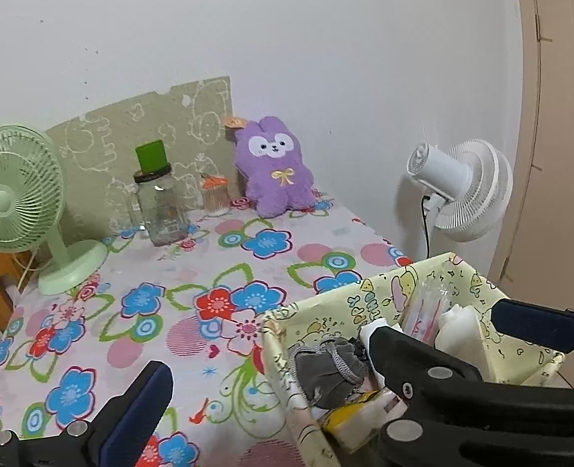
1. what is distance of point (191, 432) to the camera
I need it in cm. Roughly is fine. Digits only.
22
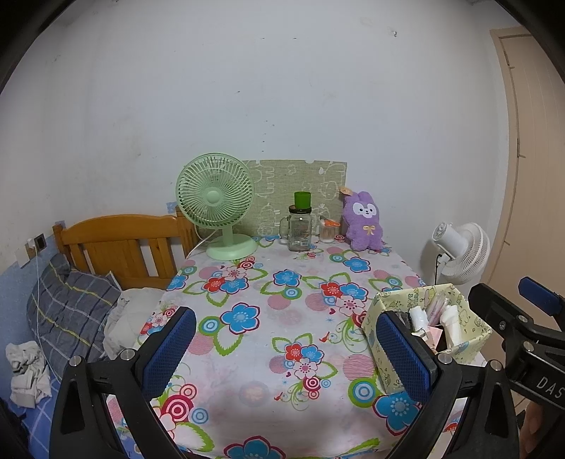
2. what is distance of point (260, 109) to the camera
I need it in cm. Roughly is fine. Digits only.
63
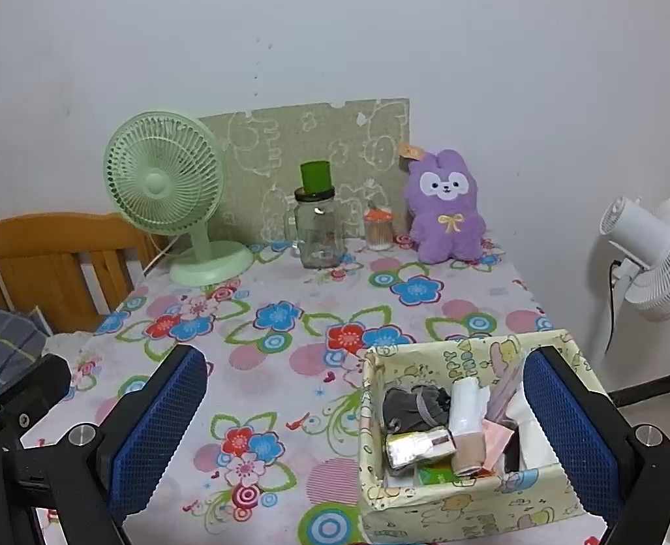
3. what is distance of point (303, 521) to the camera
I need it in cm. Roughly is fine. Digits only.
30
